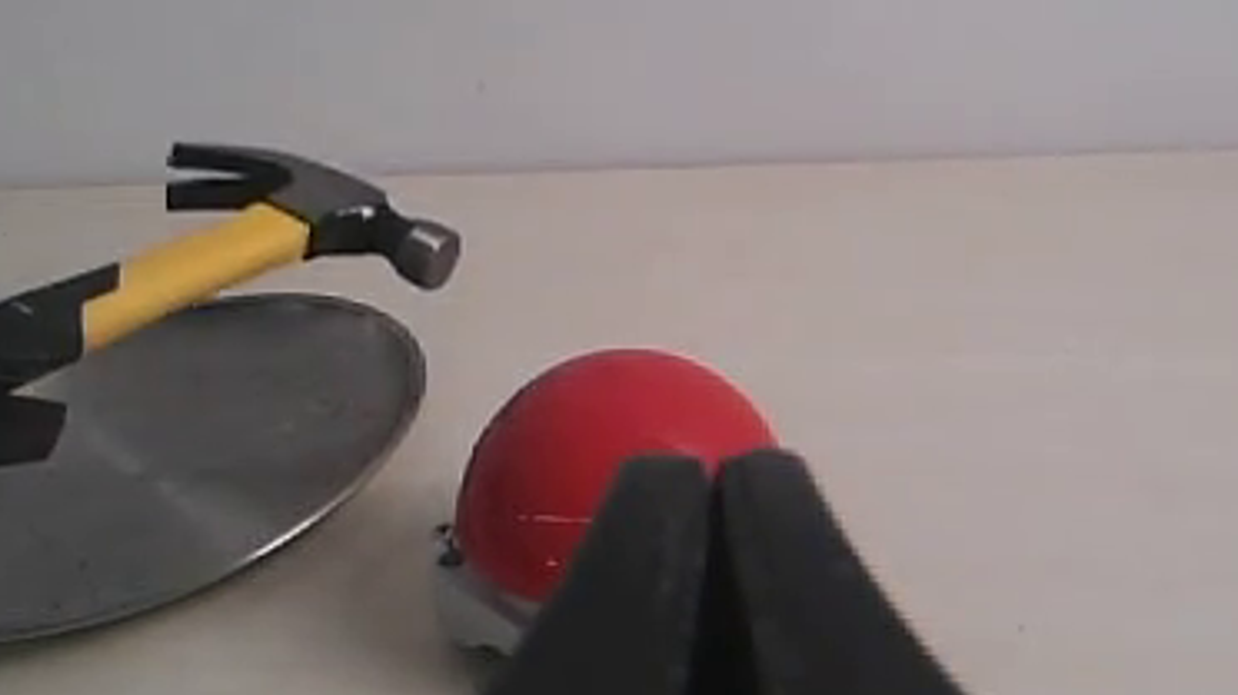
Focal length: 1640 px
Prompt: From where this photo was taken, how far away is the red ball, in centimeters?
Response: ~42.5 centimeters

